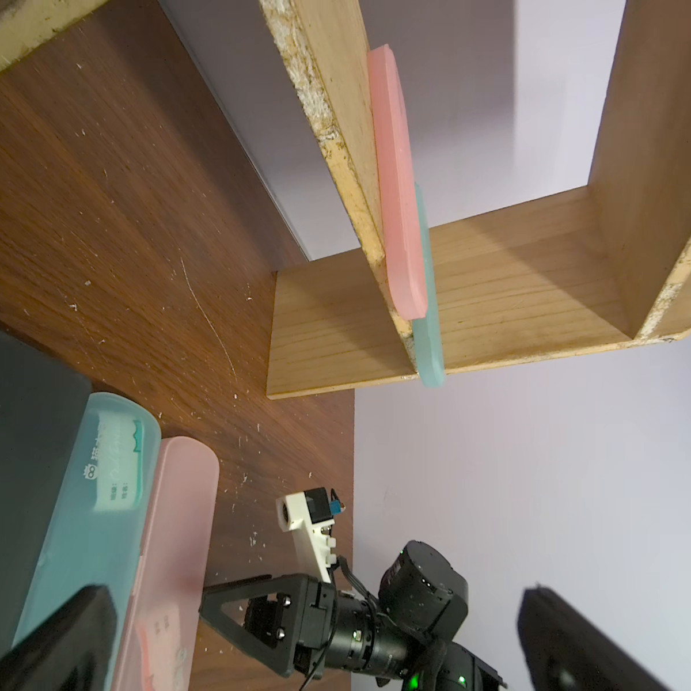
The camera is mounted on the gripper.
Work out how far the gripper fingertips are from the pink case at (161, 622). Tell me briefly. 28.1 cm away.
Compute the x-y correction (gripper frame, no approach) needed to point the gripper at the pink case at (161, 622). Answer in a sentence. Move 13.2 cm left and 21.2 cm down.
